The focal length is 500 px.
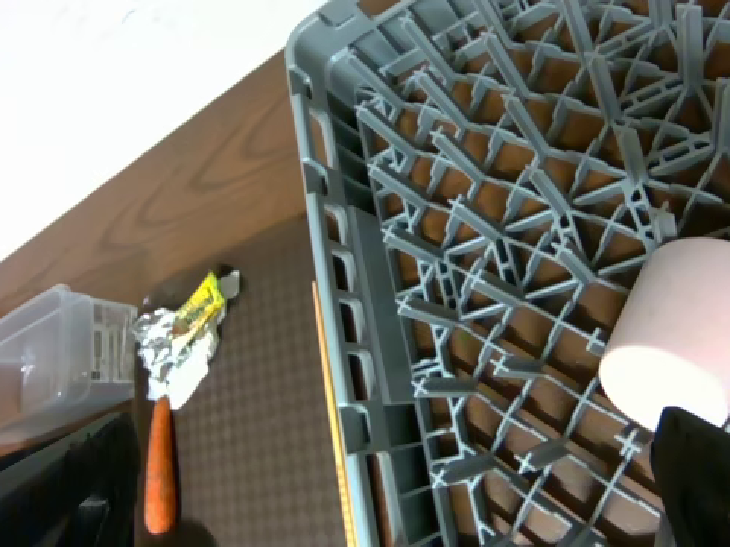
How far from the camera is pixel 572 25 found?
1.172 feet

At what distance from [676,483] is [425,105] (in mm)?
394

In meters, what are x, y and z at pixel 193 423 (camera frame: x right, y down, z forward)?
(-0.183, 0.161, 0.545)

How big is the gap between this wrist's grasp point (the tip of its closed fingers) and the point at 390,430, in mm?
269

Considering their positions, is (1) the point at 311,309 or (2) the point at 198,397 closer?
(1) the point at 311,309

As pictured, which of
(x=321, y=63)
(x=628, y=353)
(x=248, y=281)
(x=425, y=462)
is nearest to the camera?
(x=628, y=353)

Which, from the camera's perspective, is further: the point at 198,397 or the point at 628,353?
the point at 198,397

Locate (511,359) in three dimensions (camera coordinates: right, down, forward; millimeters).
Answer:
(101, 59, 333)

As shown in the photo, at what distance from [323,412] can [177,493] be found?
0.691ft

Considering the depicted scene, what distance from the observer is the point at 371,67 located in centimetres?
46.8

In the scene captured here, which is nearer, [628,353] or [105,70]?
[628,353]

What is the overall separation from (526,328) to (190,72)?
1.647 feet

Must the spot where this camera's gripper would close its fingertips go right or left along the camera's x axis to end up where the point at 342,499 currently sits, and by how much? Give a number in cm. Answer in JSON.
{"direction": "left", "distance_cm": 2.5}

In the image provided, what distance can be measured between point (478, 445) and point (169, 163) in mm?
546

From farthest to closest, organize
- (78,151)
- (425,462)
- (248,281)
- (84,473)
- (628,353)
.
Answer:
(78,151)
(248,281)
(425,462)
(628,353)
(84,473)

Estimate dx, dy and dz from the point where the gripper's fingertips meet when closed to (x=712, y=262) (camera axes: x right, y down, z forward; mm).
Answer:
(166, -40, 138)

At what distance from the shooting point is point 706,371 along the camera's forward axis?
0.204 metres

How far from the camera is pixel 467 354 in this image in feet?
1.253

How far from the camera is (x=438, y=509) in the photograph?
13.82 inches

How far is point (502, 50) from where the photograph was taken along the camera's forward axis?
35.9cm

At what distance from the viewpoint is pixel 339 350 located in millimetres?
336

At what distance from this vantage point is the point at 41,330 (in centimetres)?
67.8

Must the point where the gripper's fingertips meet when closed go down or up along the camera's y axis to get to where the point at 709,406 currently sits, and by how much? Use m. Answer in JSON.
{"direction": "down", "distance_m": 0.025}

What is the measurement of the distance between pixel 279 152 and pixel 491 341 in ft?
1.100

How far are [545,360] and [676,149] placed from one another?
0.167 metres

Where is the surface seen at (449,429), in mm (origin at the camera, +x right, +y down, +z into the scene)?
(64, 118, 370)

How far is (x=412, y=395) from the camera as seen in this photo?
38.3 cm
